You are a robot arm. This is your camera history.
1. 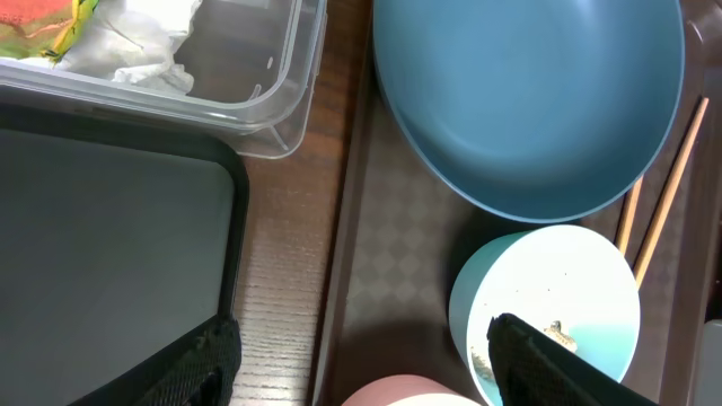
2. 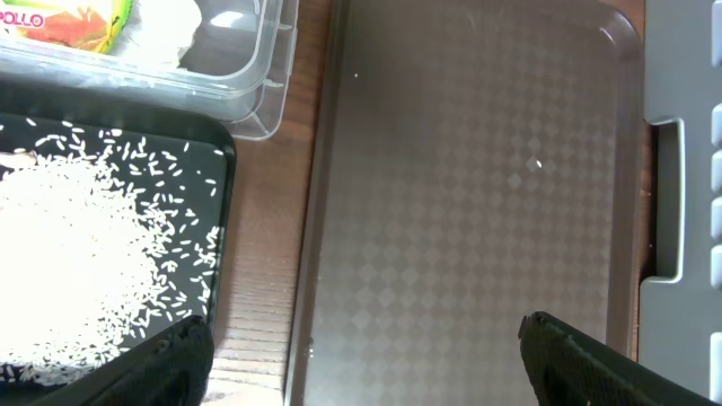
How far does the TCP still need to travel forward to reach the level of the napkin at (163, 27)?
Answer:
18.8 cm.
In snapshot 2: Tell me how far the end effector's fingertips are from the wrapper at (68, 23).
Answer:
25.8 cm.
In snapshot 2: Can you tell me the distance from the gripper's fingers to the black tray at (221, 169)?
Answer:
20.2 cm.
